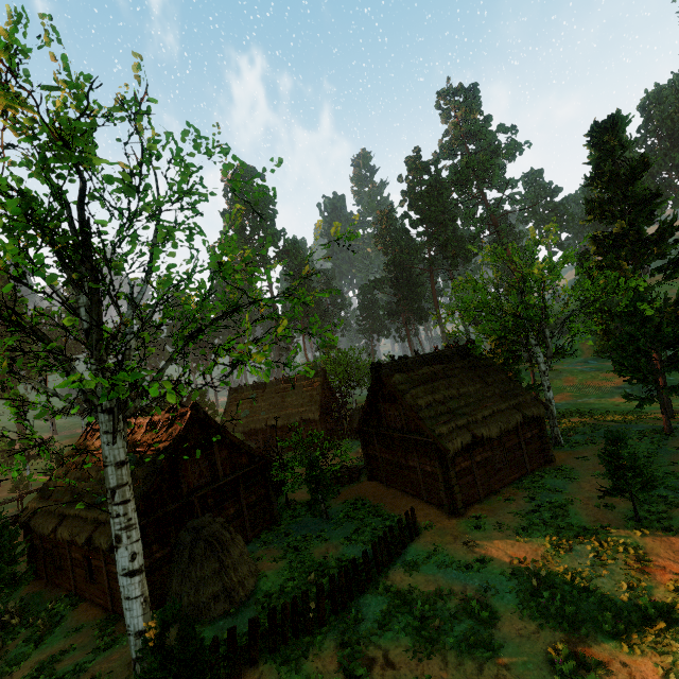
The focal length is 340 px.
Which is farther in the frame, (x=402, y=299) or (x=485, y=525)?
(x=402, y=299)

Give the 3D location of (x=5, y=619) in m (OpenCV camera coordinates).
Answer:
(-15.79, 13.23, 16.06)

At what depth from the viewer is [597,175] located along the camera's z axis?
2841 cm

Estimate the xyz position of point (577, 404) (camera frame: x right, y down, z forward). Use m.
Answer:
(24.29, 6.65, 34.62)

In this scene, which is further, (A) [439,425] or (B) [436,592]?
(A) [439,425]

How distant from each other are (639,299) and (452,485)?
1672cm

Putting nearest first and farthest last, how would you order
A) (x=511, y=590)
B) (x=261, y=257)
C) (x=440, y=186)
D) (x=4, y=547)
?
(x=511, y=590) → (x=4, y=547) → (x=440, y=186) → (x=261, y=257)

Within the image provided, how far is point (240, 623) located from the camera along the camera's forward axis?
12031 mm

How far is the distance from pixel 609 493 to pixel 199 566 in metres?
16.1

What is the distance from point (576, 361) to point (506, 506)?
44.8 m

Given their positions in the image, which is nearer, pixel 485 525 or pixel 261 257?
pixel 485 525

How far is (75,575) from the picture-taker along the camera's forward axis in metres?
16.7

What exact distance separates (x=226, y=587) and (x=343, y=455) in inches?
343

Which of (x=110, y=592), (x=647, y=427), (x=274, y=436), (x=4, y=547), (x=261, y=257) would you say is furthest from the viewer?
(x=261, y=257)

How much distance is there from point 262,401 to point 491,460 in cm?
2733

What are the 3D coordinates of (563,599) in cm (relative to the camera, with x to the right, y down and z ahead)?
(694, 806, 1050)

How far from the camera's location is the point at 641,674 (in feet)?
26.0

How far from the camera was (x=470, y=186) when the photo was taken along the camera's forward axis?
5972 cm

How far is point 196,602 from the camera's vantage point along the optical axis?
12.1 metres

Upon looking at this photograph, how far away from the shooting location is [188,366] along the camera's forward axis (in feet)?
32.1

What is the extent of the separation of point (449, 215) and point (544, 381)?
164 ft

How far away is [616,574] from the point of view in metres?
11.0

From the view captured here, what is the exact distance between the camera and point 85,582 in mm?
16125
